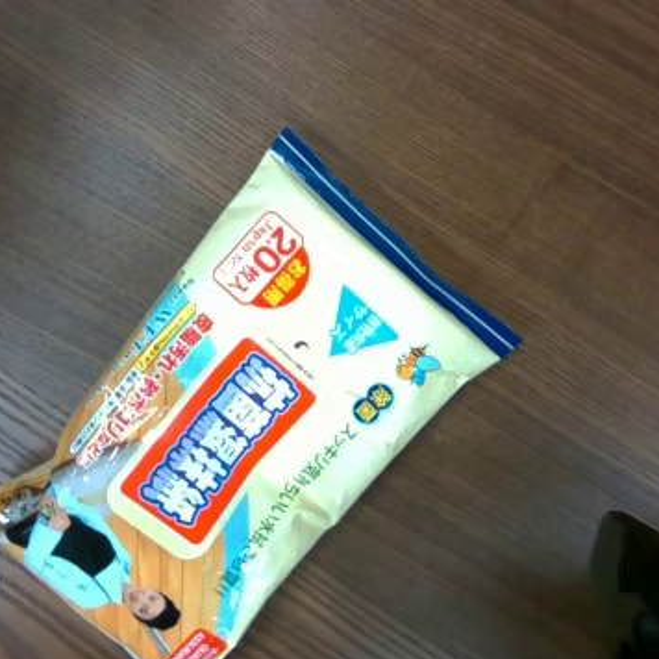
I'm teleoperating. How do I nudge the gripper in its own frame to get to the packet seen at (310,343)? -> Right 1.0 cm, then down 4.4 cm, then forward 15.8 cm.
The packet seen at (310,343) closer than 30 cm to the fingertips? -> Yes.
